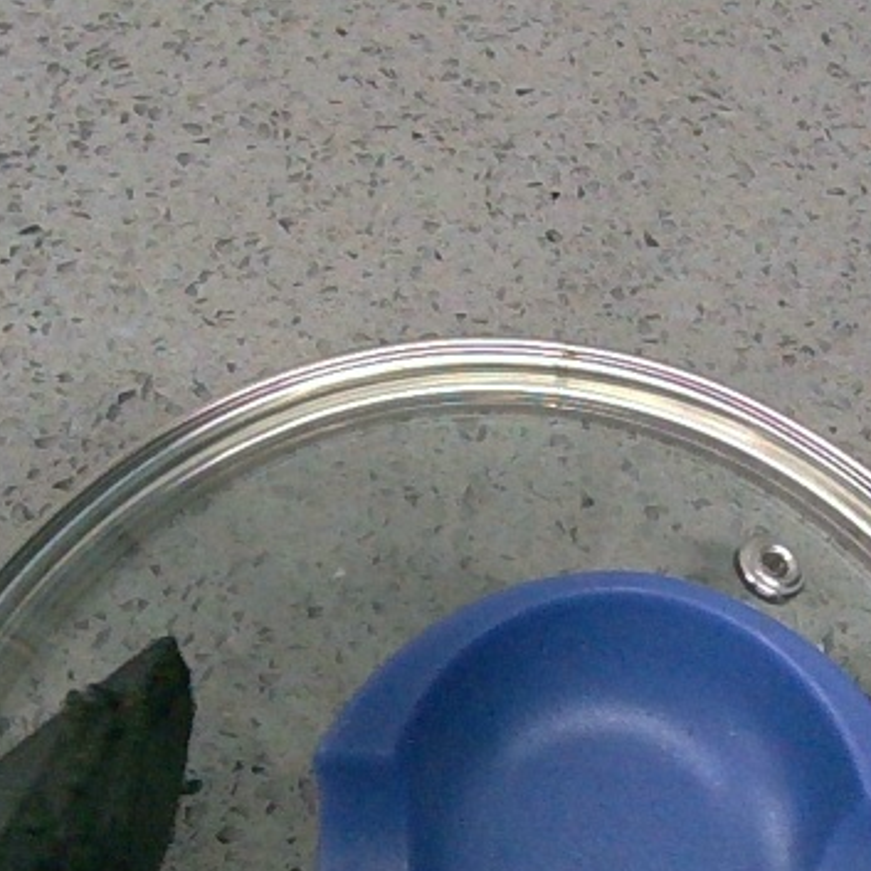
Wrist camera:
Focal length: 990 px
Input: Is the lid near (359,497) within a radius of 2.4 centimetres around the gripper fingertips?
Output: no
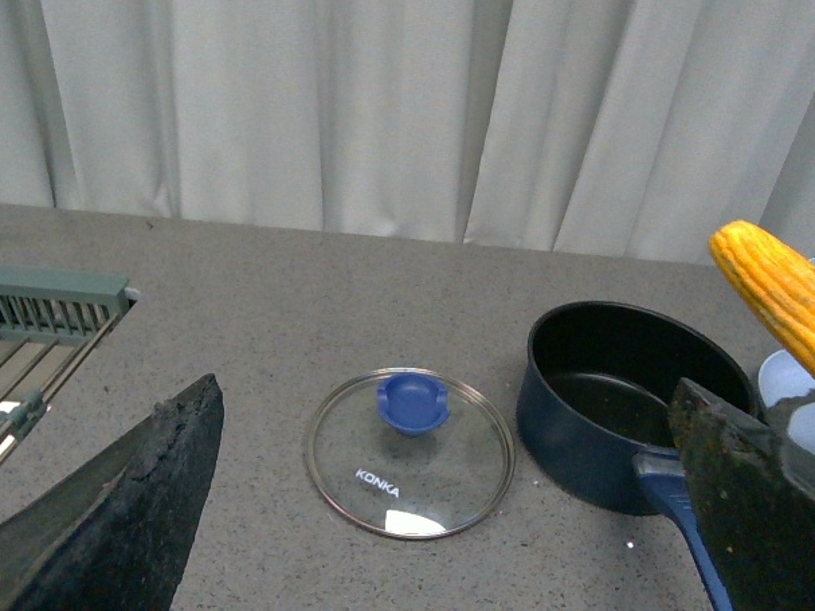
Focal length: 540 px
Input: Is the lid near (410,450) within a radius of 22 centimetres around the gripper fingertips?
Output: no
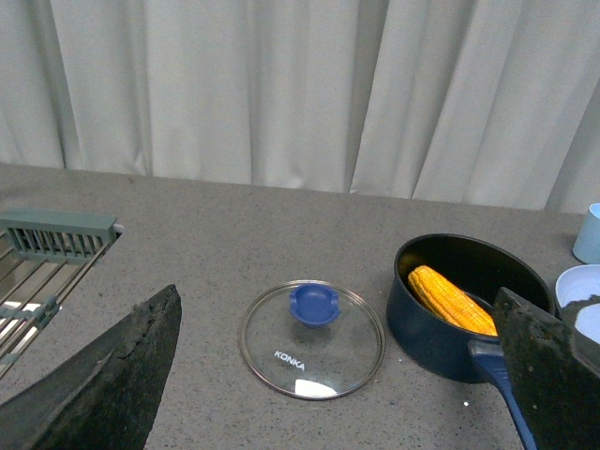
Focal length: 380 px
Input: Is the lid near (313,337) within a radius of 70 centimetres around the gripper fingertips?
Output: yes
